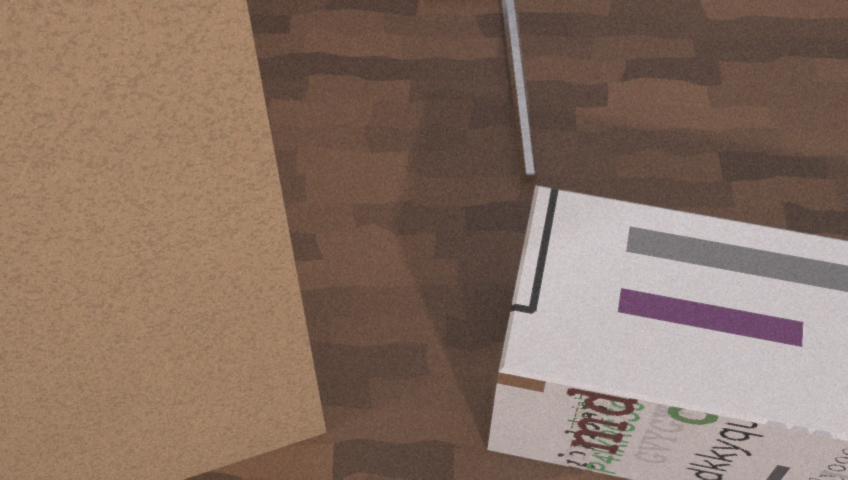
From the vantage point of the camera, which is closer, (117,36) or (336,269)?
(117,36)

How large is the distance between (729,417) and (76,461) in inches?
4.93

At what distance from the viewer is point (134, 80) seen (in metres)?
0.138

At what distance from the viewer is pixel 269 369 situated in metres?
0.213

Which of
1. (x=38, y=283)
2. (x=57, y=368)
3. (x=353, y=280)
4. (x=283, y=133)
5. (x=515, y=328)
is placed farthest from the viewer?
(x=283, y=133)

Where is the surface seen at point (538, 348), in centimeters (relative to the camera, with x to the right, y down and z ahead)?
(2.2, 2.1, 21.3)

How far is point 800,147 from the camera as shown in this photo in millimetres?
290

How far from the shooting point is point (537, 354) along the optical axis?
212mm

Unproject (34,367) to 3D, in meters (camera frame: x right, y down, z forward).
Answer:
(-0.064, 0.021, 0.184)

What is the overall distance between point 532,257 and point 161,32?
0.357 ft

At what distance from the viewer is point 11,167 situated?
14.3cm

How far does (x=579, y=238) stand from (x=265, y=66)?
0.118m

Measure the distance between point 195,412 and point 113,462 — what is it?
2.1 centimetres

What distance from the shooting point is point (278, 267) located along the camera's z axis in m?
0.184

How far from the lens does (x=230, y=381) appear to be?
0.695ft

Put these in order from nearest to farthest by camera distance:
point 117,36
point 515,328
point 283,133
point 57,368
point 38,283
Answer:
1. point 117,36
2. point 38,283
3. point 57,368
4. point 515,328
5. point 283,133

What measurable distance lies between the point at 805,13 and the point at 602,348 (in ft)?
0.498

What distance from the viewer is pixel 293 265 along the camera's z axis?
0.609 ft

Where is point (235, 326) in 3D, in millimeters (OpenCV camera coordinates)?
(-33, 15, 196)

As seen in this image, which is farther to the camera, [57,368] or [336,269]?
[336,269]

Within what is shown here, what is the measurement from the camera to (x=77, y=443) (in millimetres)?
211

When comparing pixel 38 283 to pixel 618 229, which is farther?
pixel 618 229

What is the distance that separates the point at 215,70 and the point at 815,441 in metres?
0.133
